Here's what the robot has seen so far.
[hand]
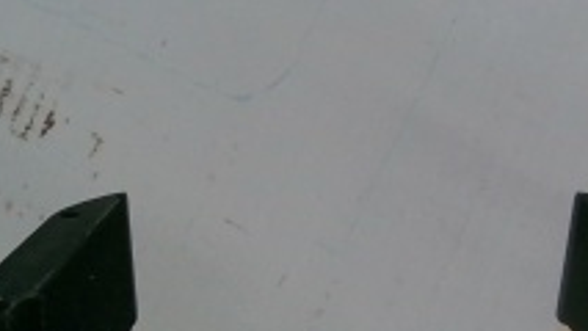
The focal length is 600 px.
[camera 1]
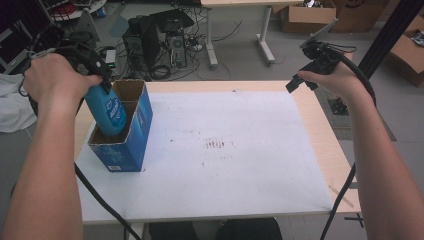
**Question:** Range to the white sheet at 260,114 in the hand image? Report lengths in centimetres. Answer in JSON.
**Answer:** {"result_cm": 34.5}

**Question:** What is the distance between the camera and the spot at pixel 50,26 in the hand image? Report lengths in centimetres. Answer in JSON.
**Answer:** {"result_cm": 36.4}

